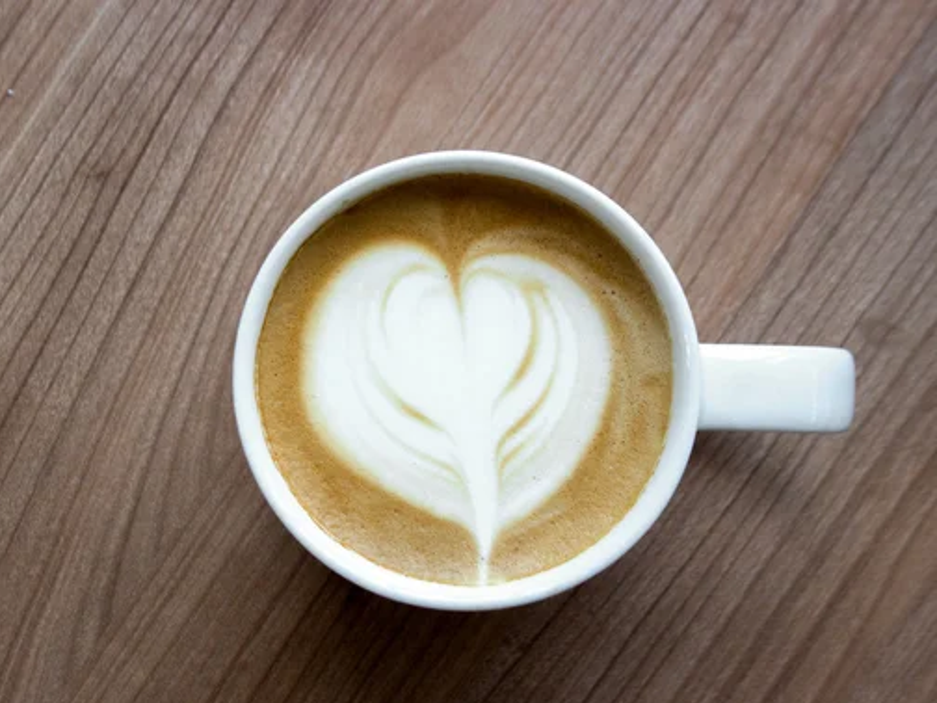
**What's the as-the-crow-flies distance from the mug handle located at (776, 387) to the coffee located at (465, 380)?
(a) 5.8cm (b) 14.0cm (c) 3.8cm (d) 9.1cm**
a

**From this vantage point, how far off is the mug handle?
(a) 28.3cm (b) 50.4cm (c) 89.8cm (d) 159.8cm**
a

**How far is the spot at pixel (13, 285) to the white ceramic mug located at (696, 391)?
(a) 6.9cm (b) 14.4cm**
b

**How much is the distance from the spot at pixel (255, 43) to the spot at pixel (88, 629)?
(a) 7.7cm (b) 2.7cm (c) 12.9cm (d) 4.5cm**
c

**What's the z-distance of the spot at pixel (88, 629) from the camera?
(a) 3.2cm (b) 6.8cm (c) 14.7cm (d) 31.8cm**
d

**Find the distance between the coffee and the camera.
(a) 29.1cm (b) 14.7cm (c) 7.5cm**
a

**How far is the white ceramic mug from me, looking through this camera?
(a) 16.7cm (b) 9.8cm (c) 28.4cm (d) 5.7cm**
c

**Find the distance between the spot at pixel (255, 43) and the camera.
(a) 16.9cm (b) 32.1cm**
b

